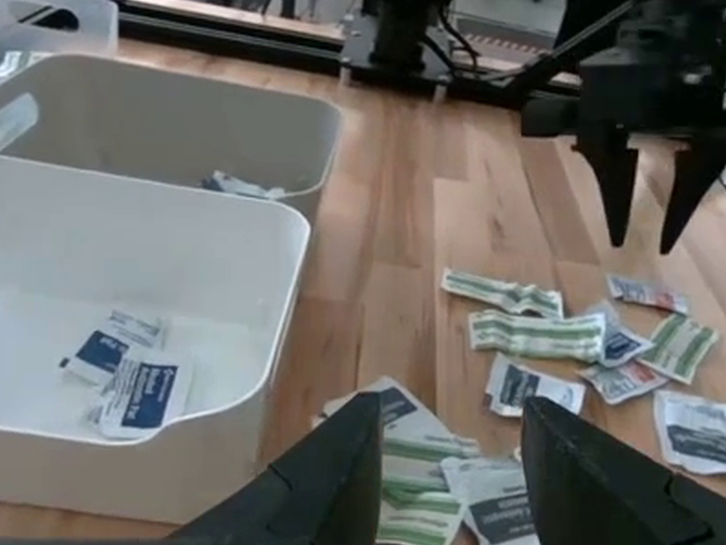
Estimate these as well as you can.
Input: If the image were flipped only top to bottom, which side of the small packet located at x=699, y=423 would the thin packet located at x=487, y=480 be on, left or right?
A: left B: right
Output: A
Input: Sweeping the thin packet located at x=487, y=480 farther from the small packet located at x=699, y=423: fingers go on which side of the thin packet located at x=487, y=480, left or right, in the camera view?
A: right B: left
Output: A
